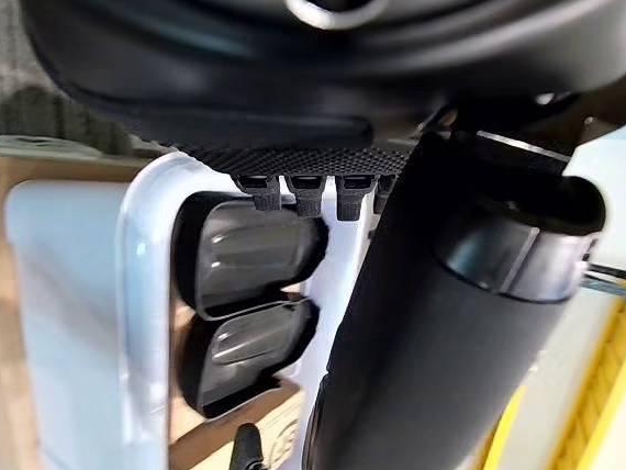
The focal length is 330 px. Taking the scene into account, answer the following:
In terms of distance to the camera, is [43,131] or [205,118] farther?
[43,131]

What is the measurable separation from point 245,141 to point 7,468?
793 millimetres

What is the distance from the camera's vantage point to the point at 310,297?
56.5 cm

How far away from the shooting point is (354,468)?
88 mm

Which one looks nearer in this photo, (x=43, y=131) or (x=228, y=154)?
(x=228, y=154)

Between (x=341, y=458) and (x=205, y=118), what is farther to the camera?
(x=341, y=458)

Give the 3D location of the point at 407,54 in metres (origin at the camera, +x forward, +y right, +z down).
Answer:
(0.044, 0.013, -0.024)

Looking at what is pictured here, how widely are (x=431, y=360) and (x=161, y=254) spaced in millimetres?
241

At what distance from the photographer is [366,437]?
0.265 ft

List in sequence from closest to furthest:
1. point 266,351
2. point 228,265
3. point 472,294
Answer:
point 472,294 → point 228,265 → point 266,351

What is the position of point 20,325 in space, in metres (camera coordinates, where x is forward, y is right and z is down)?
(0.465, -0.389, 0.121)

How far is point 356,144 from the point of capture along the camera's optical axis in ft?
0.206

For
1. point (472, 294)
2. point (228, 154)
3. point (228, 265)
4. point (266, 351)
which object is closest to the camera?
point (472, 294)

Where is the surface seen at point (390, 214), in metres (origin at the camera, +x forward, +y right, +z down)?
(0.068, 0.016, -0.004)

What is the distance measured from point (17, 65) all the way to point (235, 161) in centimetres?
61.8

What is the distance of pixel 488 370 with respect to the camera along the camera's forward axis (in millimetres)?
64

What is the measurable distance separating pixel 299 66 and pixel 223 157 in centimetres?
4.5

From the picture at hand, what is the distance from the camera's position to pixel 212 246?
0.360m

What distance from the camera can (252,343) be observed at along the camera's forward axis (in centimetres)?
44.6

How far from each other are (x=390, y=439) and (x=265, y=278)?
376 millimetres

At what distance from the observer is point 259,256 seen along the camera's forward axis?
1.391 ft

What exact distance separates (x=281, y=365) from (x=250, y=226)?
252 mm

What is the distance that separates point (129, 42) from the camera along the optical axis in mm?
48
